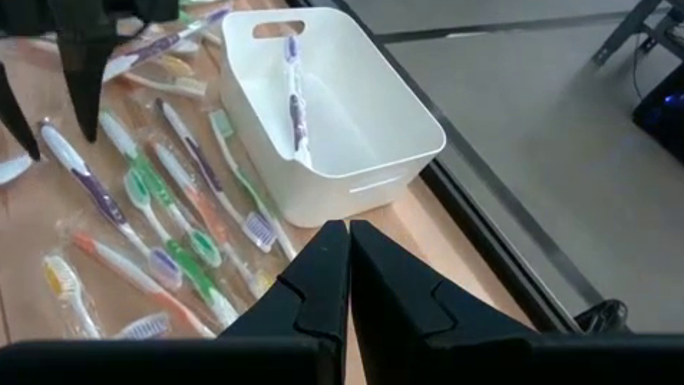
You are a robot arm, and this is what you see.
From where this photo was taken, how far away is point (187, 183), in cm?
about 36.9 centimeters
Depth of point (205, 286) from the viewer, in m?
about 0.325 meters
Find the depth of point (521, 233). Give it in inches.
about 65.7 inches
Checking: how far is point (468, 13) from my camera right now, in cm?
about 256.2 centimeters
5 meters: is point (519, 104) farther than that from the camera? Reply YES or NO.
NO
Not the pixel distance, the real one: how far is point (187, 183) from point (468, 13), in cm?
about 253.6 centimeters
